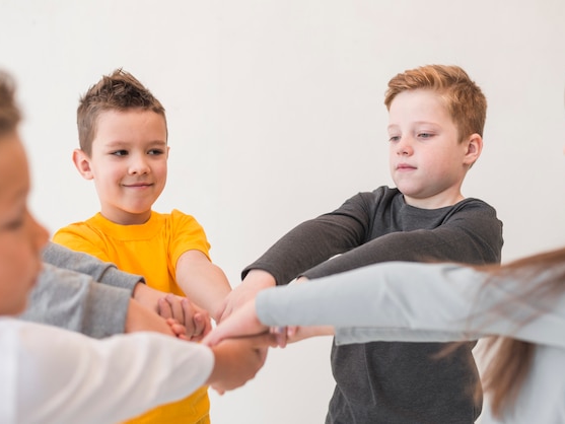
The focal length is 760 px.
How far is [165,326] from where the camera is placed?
45.7 inches

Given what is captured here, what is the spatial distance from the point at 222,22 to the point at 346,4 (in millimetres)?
375

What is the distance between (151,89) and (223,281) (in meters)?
1.07

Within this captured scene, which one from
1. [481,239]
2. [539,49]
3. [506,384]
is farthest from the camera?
[539,49]

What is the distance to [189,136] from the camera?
233cm

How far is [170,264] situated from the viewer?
1.49 m

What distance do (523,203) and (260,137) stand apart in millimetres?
780

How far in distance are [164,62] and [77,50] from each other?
295 millimetres

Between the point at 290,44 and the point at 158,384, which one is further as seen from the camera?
the point at 290,44

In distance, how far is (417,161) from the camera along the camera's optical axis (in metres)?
1.43

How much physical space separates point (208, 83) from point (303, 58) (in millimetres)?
305

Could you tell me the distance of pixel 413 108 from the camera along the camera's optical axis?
146 cm

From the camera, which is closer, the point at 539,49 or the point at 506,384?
the point at 506,384

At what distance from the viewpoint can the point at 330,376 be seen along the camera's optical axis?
230 centimetres

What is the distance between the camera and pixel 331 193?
7.26 feet

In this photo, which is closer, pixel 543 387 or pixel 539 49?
pixel 543 387

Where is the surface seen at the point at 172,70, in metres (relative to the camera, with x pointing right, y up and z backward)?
(-0.34, 0.43, -2.34)

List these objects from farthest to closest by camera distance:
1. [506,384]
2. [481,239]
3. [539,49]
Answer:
[539,49] → [481,239] → [506,384]

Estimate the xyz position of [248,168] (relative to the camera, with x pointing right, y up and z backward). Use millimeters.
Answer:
(-103, 129, -2283)

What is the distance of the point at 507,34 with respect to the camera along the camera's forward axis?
216 centimetres

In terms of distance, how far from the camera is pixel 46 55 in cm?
243

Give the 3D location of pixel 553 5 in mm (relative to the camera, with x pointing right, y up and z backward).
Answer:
(760, 579, -2147)

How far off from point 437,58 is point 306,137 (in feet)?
1.42
